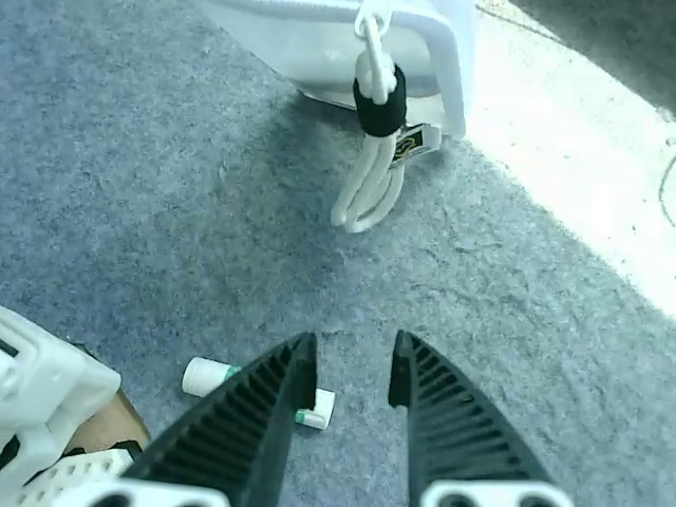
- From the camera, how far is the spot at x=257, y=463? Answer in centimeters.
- Around 8.4 centimeters
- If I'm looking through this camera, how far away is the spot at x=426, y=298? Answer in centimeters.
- Around 28.8 centimeters
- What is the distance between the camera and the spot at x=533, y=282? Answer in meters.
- Around 0.293 meters
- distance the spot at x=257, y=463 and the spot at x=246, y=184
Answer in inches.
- Around 9.9 inches
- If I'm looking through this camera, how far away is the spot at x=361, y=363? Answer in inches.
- Around 10.8 inches
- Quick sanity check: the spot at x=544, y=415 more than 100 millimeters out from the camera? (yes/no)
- Yes
